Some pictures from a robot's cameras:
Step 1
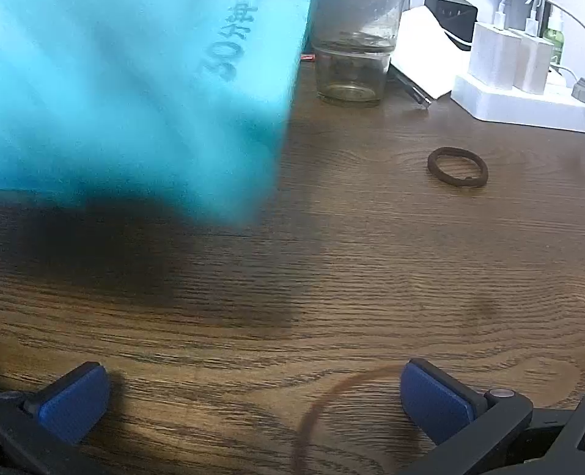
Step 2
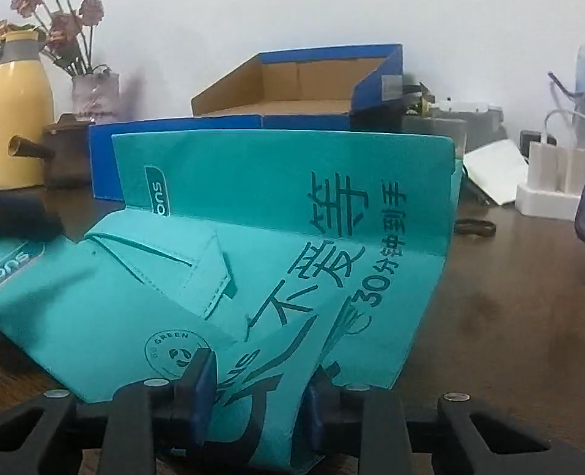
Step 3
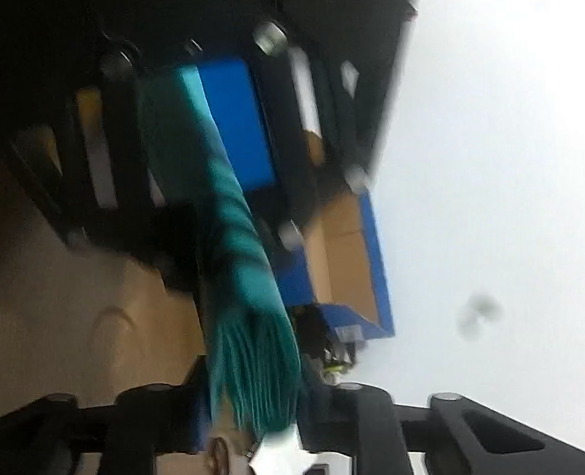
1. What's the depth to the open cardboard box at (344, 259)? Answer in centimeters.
80.8 centimetres
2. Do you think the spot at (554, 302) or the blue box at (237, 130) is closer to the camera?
The blue box at (237, 130)
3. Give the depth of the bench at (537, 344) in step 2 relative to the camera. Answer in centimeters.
20.8 centimetres
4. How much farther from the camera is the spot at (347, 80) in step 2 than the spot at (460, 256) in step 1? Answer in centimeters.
58.3 centimetres
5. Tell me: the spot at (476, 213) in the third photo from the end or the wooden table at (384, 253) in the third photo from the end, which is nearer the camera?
The wooden table at (384, 253) in the third photo from the end
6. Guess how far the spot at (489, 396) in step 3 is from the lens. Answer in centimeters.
72.1 centimetres
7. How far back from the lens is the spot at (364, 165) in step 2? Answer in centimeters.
18.4 centimetres
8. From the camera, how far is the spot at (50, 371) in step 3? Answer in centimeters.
17.8 centimetres
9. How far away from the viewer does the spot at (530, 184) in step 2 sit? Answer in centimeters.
51.1 centimetres
